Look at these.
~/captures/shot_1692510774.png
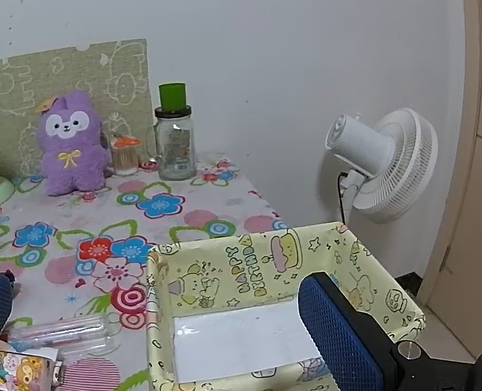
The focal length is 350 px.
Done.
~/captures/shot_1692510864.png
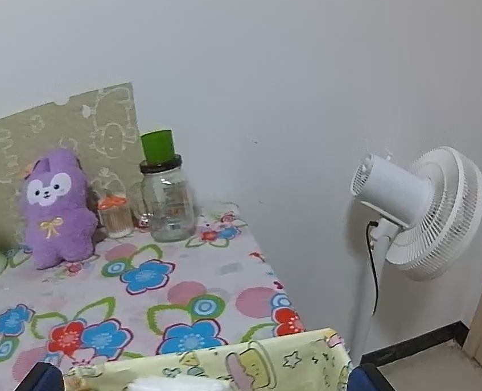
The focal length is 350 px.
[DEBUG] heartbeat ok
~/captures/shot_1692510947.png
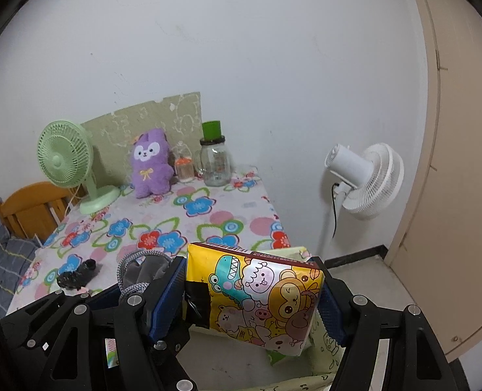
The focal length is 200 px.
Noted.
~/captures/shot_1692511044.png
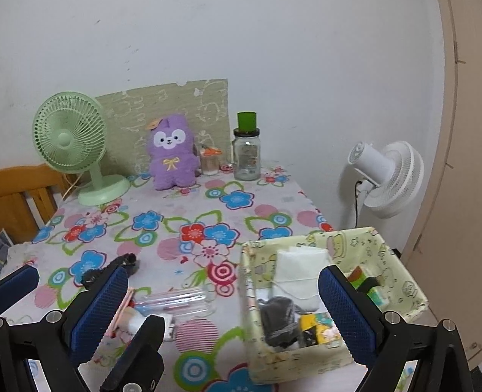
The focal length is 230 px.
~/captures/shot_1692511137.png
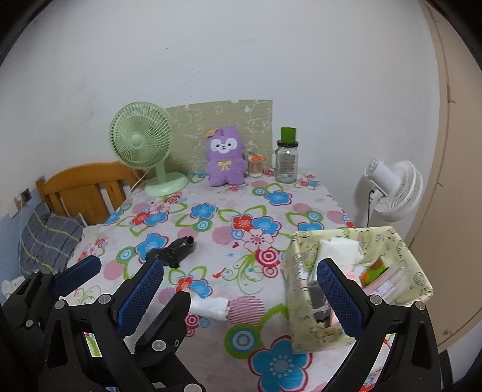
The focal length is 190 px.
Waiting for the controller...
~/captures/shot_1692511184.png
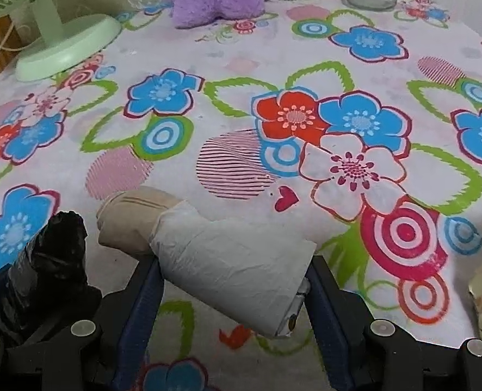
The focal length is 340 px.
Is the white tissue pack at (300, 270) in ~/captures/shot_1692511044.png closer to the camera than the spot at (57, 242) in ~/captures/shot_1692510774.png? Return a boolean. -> True
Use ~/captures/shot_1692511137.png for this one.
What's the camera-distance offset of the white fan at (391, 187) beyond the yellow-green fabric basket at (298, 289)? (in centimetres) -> 38.1 cm.
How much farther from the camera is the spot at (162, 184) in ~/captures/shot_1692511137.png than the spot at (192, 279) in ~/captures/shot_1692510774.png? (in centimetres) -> 30.9 cm.
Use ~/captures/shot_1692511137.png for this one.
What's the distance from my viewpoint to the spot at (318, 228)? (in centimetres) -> 41.3 cm.
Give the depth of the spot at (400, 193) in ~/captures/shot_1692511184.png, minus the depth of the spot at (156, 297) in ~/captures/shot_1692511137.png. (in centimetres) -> -8.6 cm.
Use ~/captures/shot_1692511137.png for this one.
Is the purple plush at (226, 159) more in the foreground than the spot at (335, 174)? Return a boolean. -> True
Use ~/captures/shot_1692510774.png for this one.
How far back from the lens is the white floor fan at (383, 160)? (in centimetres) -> 78.1 cm.
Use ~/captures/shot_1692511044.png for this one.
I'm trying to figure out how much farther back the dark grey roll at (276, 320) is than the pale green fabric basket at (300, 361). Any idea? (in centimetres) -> 8.0 cm.
